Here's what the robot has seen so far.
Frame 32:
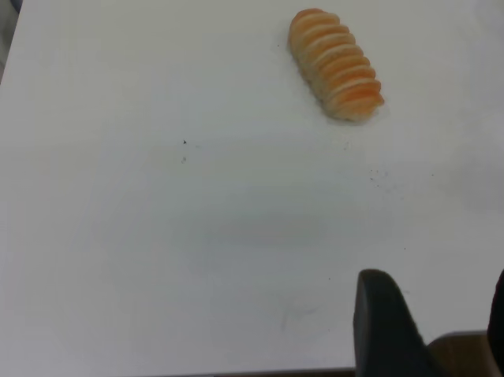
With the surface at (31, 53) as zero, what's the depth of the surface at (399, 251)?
about -13.0 cm

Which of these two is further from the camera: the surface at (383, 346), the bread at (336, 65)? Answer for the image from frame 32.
the bread at (336, 65)

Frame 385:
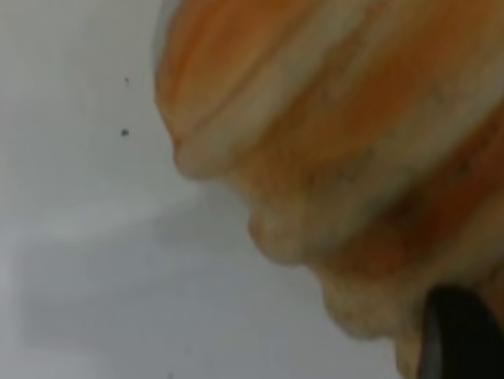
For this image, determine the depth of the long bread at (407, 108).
about 11.7 cm

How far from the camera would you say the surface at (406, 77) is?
about 11.7 cm

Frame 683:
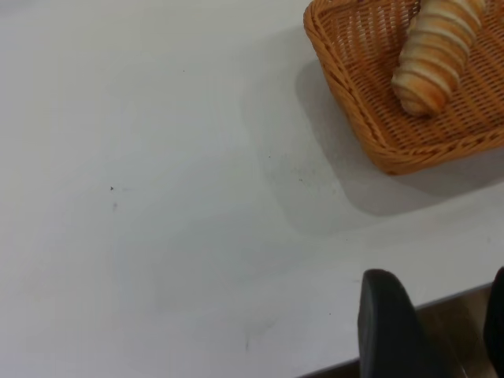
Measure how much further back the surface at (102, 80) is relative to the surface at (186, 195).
about 7.7 cm

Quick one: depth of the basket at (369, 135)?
about 38.2 cm

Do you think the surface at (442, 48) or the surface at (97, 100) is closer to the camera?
the surface at (442, 48)

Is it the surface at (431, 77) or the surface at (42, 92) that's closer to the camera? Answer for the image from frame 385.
the surface at (431, 77)

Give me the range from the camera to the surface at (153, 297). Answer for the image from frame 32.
about 43.6 cm

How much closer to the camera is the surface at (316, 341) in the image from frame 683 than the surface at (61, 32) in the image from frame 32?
17.4 cm

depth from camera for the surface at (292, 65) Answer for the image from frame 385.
about 11.8 cm

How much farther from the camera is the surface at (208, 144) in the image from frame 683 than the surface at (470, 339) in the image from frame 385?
40.9 cm

